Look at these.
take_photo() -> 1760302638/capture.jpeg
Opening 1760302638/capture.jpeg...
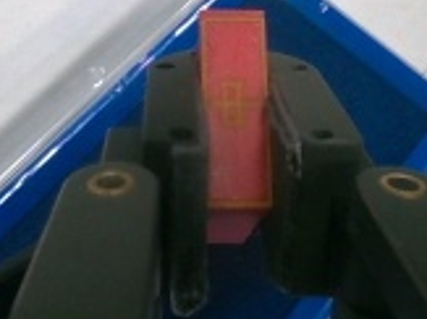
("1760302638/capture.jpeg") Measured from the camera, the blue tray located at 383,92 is 0.17 meters away.
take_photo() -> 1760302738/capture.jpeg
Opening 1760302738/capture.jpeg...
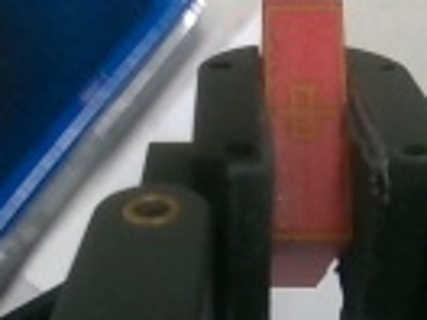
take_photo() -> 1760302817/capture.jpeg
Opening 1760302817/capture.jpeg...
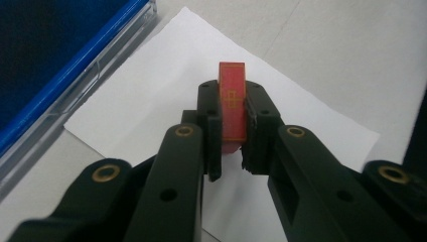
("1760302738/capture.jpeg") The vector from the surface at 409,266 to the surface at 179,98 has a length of 0.12 meters.
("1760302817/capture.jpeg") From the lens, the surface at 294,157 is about 0.07 meters away.
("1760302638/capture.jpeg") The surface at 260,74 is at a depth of 0.11 meters.
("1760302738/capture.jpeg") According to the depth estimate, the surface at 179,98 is 0.20 meters from the camera.
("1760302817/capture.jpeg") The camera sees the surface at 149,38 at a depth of 0.13 meters.
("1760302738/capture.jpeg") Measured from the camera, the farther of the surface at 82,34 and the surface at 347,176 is the surface at 82,34.
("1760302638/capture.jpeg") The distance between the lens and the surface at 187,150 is 0.09 meters.
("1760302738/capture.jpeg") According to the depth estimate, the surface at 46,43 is 0.18 meters from the camera.
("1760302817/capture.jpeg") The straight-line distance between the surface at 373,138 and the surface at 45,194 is 0.19 meters.
